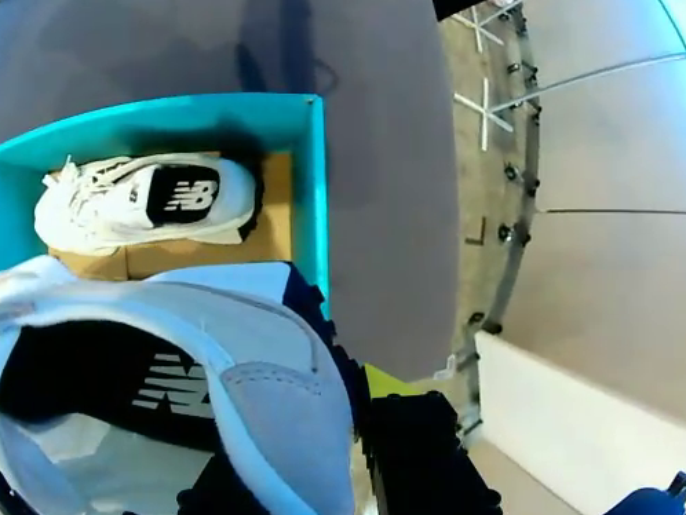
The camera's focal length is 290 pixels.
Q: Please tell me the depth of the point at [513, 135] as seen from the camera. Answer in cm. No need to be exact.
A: 137 cm
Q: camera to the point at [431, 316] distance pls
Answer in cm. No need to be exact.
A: 41 cm
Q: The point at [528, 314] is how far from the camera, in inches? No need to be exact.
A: 48 in
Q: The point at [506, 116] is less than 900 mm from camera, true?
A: No
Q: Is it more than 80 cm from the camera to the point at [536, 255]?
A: Yes
